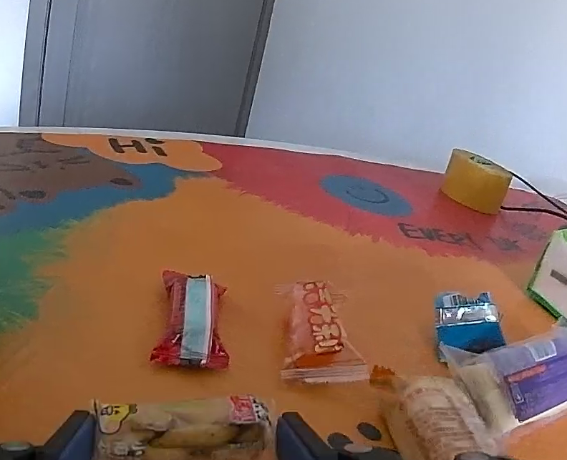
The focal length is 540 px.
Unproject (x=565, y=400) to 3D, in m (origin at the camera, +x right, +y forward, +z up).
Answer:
(0.153, 0.245, -0.083)

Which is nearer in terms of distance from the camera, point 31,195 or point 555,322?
point 31,195

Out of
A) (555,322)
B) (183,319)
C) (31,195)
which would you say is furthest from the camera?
(555,322)

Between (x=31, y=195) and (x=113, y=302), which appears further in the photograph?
(x=31, y=195)

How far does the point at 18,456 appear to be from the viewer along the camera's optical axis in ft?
0.287

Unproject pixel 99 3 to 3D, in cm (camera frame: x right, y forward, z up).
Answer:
(-58.4, 162.3, 78.5)

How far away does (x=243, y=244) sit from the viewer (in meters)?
0.348

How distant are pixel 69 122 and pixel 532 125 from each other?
4.898 ft

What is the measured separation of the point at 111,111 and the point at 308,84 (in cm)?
71.1

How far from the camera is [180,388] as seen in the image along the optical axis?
213 mm

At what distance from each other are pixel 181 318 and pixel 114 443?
0.104m

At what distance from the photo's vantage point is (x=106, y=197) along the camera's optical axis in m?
0.359

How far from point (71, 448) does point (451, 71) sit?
119.1cm

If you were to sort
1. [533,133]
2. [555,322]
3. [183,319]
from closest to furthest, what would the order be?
[183,319]
[555,322]
[533,133]

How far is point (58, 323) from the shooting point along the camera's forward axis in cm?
22.8

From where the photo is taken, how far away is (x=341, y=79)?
4.984 ft

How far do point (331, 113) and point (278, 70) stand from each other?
1.256 feet

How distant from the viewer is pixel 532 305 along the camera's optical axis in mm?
393

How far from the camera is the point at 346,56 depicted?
4.896 ft

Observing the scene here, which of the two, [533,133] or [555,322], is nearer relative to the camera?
[555,322]

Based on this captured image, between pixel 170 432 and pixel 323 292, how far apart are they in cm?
15.0

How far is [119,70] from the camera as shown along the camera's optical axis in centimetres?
176.6

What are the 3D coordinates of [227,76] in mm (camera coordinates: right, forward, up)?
(-197, 1961, 585)
